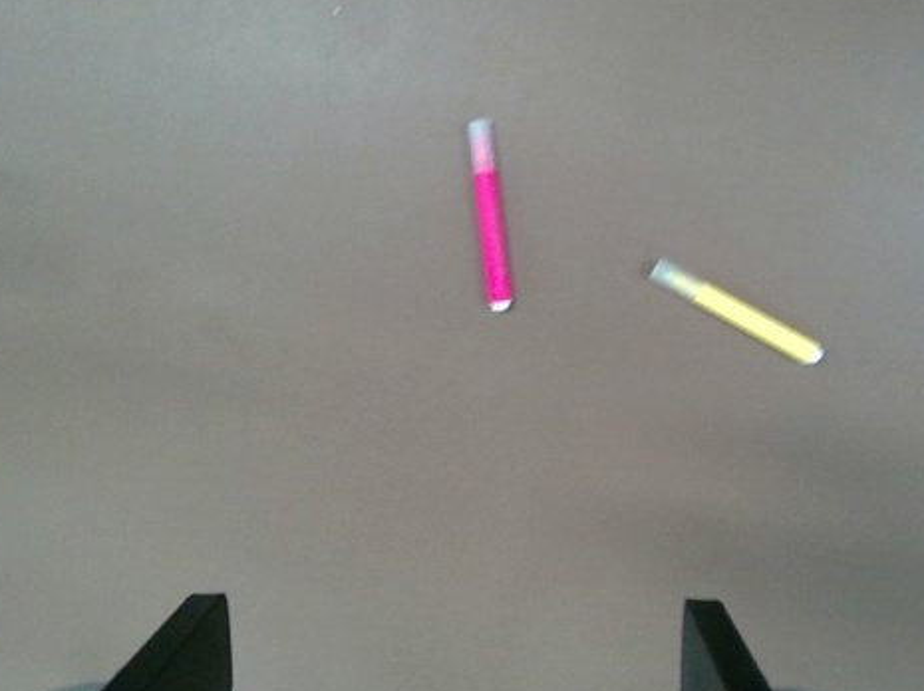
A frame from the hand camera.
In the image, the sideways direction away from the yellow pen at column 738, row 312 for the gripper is left.
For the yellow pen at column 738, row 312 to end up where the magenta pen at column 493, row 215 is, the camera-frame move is 17 cm left, 7 cm up and 0 cm forward.
